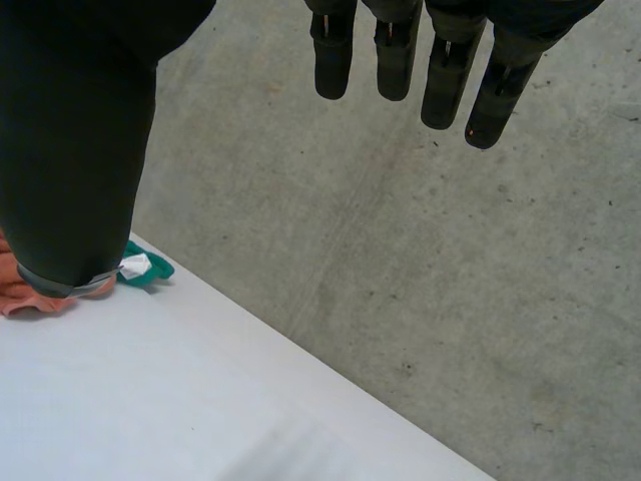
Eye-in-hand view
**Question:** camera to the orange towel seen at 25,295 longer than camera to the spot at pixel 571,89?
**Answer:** No.

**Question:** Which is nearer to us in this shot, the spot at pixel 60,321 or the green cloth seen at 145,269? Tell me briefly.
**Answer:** the spot at pixel 60,321

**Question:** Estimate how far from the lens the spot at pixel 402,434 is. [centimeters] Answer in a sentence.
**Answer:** It's about 59.6 cm away.

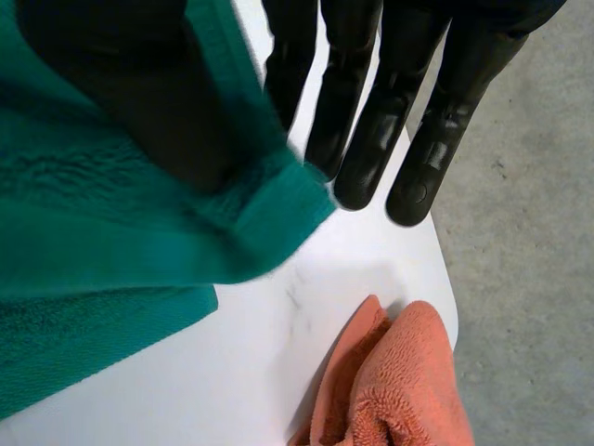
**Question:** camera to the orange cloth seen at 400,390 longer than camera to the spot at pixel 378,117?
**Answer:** Yes.

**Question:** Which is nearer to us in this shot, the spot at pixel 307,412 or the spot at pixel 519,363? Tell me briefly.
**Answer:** the spot at pixel 307,412

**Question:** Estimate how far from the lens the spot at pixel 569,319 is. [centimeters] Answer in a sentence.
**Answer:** It's about 51.2 cm away.

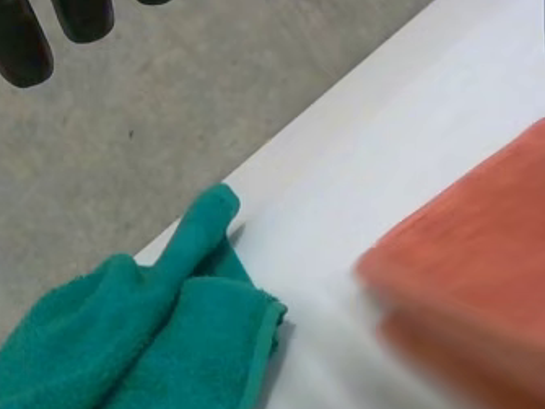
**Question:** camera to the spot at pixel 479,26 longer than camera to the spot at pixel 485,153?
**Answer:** Yes.

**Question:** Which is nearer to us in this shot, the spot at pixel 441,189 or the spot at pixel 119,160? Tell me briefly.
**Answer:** the spot at pixel 441,189

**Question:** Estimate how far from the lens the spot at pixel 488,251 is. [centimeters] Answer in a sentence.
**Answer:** It's about 27.7 cm away.

